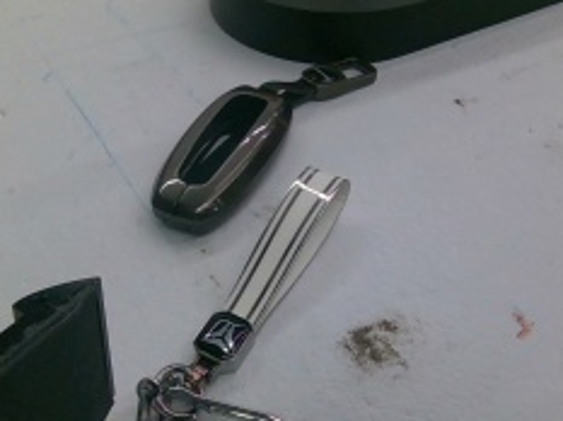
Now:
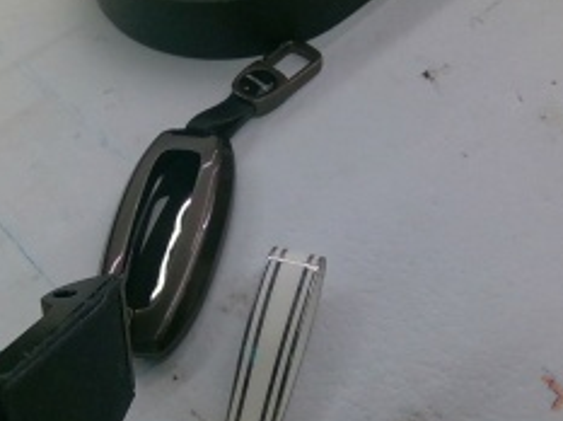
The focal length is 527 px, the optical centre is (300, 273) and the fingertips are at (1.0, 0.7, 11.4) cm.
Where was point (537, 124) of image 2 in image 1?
[542, 149]
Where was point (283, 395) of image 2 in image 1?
[288, 275]
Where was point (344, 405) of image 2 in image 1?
[340, 297]
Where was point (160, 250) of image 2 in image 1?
[216, 166]
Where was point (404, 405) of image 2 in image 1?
[391, 308]
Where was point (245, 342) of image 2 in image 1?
[265, 232]
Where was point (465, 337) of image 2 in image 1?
[452, 273]
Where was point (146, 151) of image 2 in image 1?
[221, 95]
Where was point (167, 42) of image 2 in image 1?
[258, 40]
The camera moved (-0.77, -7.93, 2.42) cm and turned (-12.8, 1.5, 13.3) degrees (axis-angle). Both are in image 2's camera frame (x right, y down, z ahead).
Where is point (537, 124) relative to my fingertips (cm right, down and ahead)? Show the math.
Match in image 1: (542, 149)
Lens distortion: small
With the camera's turn undone = (542, 149) rotated by (12.8, -1.5, -13.3) degrees = (496, -39)
Disparity in y = -39 - 124 = -163 px
Pixels from centre = -39 - 273 = -312 px
Depth = (focal length × move down - pixels from centre × move ahead) / disparity = (527 × (-7.93) - (-312) × 2.42) / (-163) = (-4179.11 - (-755.04)) / (-163) = -3424.07 / (-163) = 21.0 cm
Right of the camera = (x - centre x) × depth / focal length = (537 - 300) × 21.0 / 527 = 9.4 cm
Down from the camera = (y - centre y) × depth / focal length = (124 - 273) × 21.0 / 527 = -5.9 cm
Offset = (right, down, depth) - fingertips = (9.4, -5.9, 21.0) - (1.0, 0.7, 11.4) = (8.4, -6.6, 9.6) cm
Between the fingers? no
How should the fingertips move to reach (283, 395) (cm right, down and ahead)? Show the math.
Match in image 1: (288, 275)
Lens distortion: small
With the camera's turn undone = (288, 275) rotated by (12.8, -1.5, -13.3) degrees = (261, 161)
Disparity in y = 161 - 395 = -234 px
Pixels from centre = 161 - 273 = -112 px
Depth = (focal length × move down - pixels from centre × move ahead) / disparity = (527 × (-7.93) - (-112) × 2.42) / (-234) = (-4179.11 - (-271.04)) / (-234) = -3908.07 / (-234) = 16.7 cm
Right of the camera = (x - centre x) × depth / focal length = (283 - 300) × 16.7 / 527 = -0.5 cm
Down from the camera = (y - centre y) × depth / focal length = (395 - 273) × 16.7 / 527 = 3.9 cm
Offset = (right, down, depth) - fingertips = (-0.5, 3.9, 16.7) - (1.0, 0.7, 11.4) = (-1.5, 3.2, 5.3) cm
Between the fingers? no
